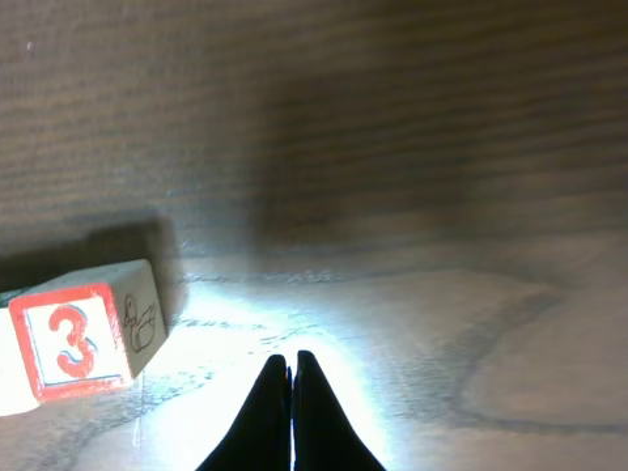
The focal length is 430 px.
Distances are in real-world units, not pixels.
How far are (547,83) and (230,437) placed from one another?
0.134 metres

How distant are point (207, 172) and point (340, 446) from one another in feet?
0.322

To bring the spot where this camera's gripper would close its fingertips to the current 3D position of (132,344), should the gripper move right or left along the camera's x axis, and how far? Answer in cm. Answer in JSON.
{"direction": "left", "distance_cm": 4.4}

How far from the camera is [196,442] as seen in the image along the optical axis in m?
0.148

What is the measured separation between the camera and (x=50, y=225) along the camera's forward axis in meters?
0.134

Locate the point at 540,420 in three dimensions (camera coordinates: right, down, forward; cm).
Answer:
(7.7, 6.3, 15.0)

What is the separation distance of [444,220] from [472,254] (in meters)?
0.015

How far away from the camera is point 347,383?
146mm

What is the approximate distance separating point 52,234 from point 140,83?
0.190 feet

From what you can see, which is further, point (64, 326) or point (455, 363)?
point (455, 363)

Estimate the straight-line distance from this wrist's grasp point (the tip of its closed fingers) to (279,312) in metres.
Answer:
0.048

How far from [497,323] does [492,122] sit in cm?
6.5

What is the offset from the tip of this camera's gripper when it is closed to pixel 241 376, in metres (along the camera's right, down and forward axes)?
(-0.018, 0.014, 0.050)

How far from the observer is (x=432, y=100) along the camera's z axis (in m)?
0.133

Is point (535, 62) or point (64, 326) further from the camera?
point (535, 62)

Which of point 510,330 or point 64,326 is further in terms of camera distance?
point 510,330

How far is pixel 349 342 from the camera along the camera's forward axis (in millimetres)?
144

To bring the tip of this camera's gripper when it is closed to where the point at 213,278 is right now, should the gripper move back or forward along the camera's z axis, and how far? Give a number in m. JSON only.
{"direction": "forward", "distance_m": 0.044}

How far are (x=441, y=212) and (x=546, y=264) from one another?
0.126ft

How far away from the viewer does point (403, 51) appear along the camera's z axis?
0.131 metres

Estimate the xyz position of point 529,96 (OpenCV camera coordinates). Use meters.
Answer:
(0.066, -0.043, 0.134)

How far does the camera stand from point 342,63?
131 mm

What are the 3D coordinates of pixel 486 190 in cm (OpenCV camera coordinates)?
(5.4, -1.4, 13.8)

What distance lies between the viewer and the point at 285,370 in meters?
0.083

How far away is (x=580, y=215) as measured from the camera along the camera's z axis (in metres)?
0.140
